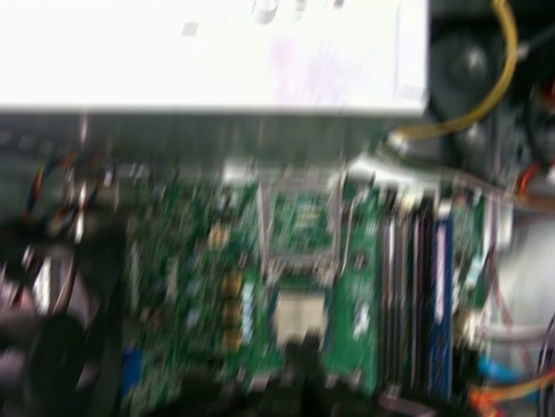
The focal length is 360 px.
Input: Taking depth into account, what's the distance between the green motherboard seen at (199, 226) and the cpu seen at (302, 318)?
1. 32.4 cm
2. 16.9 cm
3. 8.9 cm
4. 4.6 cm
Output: 3
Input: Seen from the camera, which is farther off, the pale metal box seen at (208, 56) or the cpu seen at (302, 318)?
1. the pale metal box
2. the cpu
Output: 2
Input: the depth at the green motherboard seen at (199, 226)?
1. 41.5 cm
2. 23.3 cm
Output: 2
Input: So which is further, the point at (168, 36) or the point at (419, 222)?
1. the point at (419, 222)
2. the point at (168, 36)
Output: 1
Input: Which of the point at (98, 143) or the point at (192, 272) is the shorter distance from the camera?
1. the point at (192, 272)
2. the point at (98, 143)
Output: 2
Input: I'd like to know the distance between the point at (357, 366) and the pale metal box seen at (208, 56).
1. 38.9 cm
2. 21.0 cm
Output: 2
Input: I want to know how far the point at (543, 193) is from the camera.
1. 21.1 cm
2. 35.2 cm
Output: 1
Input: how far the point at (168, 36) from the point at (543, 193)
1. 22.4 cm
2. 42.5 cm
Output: 1
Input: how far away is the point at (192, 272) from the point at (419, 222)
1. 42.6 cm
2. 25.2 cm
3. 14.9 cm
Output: 3
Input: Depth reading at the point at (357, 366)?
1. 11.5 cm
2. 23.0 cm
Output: 2
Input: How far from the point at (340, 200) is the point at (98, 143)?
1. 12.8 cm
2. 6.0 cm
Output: 1
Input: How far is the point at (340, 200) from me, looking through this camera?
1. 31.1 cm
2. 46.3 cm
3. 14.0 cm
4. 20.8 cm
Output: 4
